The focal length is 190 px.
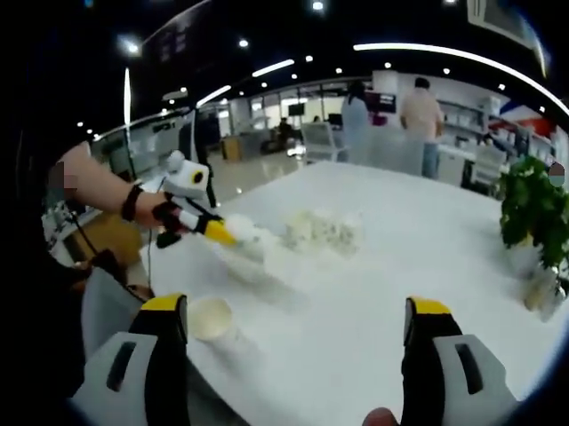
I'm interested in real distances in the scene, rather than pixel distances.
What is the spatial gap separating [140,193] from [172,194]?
85mm

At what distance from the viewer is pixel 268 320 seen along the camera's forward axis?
0.966 feet

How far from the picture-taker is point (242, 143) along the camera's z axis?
16.229 feet

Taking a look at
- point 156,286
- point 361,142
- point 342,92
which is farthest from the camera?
point 342,92

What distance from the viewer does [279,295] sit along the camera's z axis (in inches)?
13.54

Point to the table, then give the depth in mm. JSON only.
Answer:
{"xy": [373, 293], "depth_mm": 322}

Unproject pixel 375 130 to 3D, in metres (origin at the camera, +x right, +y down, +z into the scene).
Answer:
(0.506, -0.531, 1.011)

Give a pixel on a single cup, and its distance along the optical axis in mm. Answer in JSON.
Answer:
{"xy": [212, 319], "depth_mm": 201}

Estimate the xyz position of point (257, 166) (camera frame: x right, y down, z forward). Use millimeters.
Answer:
(-904, -1235, 4503)

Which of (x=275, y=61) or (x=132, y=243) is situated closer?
(x=132, y=243)

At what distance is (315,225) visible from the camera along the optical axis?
1.437ft

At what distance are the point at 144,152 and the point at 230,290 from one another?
684.0cm

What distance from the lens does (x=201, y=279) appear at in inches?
15.25

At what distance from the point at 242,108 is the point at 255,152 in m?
1.610

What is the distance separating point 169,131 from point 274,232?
6.631 meters

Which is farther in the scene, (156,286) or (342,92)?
(342,92)

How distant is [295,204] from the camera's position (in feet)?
2.262

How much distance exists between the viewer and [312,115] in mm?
5310

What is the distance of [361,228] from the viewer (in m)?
0.397
